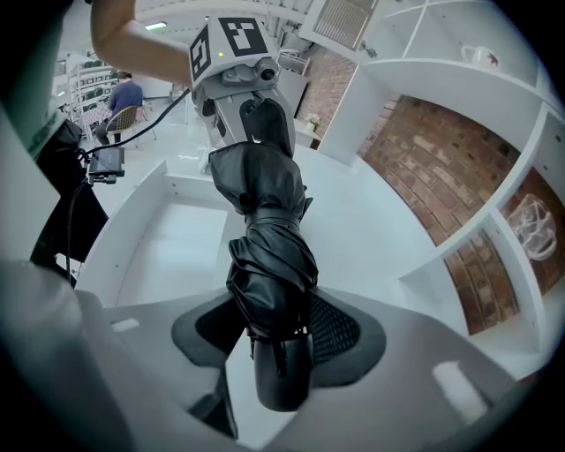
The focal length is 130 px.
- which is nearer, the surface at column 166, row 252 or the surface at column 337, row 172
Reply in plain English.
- Of the surface at column 166, row 252 and the surface at column 337, row 172, the shallower in depth is the surface at column 166, row 252.
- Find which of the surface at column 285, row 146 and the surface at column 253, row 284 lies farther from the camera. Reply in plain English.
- When the surface at column 285, row 146 and the surface at column 253, row 284 are compared by camera distance, the farther is the surface at column 285, row 146.
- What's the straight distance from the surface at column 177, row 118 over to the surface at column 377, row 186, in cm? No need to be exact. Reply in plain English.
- Between the surface at column 177, row 118 and the surface at column 377, row 186, the distance is 443 cm.
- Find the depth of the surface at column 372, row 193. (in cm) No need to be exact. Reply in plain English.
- The camera sees the surface at column 372, row 193 at a depth of 55 cm.
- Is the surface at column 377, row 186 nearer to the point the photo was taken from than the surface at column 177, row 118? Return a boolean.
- True
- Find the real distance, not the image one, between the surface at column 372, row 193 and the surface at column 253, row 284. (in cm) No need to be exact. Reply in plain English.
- The vector from the surface at column 372, row 193 to the surface at column 253, row 284 has a length of 68 cm.
